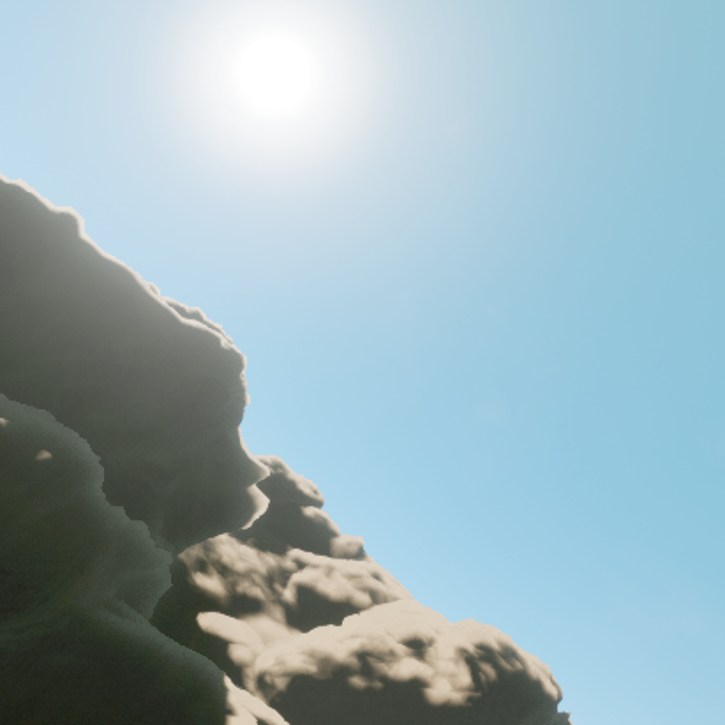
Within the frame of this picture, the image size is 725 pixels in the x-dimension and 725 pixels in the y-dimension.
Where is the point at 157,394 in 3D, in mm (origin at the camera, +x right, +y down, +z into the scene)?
(-18878, 2980, 49471)

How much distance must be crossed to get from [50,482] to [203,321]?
3355cm

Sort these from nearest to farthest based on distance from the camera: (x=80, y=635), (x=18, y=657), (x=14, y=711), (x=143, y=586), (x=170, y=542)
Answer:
(x=14, y=711)
(x=18, y=657)
(x=80, y=635)
(x=143, y=586)
(x=170, y=542)

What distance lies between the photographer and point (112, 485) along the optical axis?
46633 mm

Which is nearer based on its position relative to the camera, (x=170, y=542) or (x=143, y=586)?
(x=143, y=586)

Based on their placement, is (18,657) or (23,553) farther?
(18,657)

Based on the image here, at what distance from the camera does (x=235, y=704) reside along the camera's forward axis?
32.2 m

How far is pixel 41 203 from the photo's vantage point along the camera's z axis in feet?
157

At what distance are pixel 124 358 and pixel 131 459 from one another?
33.7ft

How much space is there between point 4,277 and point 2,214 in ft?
19.0

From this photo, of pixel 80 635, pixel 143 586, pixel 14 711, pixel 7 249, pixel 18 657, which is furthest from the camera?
pixel 7 249

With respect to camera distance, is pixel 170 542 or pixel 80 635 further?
pixel 170 542

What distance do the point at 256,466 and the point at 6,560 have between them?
40.2 meters

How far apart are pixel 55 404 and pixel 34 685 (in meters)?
22.9

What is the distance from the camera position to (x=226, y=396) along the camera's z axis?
5506 cm

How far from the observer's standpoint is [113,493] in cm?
4578

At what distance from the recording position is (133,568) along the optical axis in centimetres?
3714

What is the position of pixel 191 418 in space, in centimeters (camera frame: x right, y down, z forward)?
(-1658, 547, 5207)

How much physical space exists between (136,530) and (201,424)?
2100 cm

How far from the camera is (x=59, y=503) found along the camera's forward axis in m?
28.8

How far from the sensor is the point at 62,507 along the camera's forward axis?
2887 centimetres

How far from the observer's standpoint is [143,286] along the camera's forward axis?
4942 cm

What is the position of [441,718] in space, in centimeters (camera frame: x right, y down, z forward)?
(1030, 4898, 7784)
